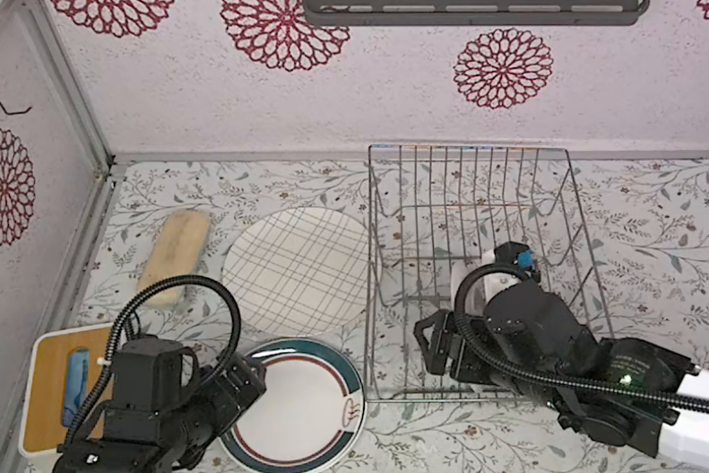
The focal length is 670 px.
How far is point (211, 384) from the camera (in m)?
0.709
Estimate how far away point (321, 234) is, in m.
1.122
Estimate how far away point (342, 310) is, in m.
1.029
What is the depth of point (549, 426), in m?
0.917
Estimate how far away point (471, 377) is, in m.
0.664
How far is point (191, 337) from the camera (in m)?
1.004
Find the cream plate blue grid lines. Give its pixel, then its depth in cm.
(293, 271), 107.3 cm
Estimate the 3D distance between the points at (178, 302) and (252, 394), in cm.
33.3
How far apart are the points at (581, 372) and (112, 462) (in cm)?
39.9
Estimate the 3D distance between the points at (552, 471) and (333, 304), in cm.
39.4
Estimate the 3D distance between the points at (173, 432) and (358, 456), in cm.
31.4
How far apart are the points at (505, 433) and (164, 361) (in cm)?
49.0
